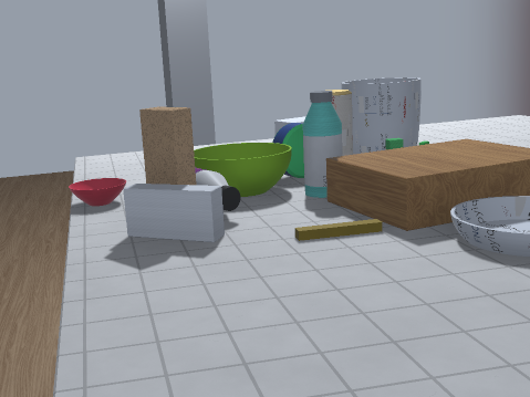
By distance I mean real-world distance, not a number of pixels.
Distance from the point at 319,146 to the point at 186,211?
24.3 cm
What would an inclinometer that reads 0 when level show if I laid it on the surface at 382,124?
87 deg
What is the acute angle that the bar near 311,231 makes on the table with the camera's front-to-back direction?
77 deg
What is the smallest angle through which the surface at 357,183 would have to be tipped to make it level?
90 deg
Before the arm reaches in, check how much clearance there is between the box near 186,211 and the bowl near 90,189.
13.5 cm
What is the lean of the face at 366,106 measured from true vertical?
1 deg
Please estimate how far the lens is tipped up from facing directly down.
77 deg
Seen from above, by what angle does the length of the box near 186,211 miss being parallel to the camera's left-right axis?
20 deg
